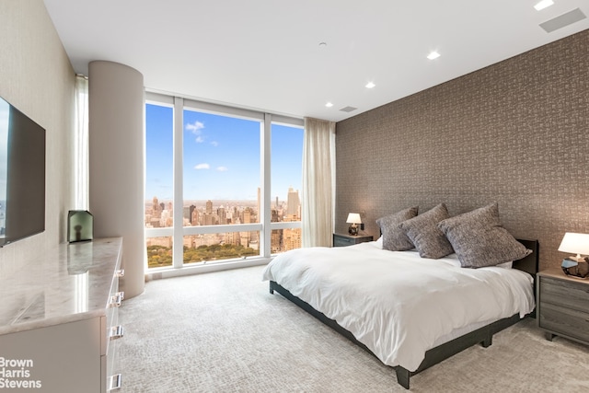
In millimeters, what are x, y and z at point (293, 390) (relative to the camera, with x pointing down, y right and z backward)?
(1319, -9, -1886)

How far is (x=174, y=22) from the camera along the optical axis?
8.40ft

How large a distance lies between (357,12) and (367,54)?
0.75m

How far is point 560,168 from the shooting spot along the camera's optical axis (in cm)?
282

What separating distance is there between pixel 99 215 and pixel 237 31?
2.61 m

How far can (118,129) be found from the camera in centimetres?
339

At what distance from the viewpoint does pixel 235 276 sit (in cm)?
450

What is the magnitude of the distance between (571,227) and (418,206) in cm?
167

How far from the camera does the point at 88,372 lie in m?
1.06

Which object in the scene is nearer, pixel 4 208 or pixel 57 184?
pixel 4 208

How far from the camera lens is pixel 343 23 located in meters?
2.57

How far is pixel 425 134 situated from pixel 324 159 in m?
2.13

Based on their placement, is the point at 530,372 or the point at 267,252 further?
the point at 267,252

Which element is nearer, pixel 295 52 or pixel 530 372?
pixel 530 372

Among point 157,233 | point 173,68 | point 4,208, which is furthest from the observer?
point 157,233

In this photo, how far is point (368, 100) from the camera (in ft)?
15.2

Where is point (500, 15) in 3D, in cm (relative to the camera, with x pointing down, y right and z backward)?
(-159, 181, -244)

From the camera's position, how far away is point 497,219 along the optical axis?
3096 mm

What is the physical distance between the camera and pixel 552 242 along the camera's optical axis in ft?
9.42

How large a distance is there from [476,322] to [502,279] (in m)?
0.64

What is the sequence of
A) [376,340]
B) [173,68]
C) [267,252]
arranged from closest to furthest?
[376,340]
[173,68]
[267,252]

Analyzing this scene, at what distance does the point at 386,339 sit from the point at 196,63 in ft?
11.4

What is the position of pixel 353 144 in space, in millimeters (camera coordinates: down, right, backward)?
(-1028, 1163, -5441)
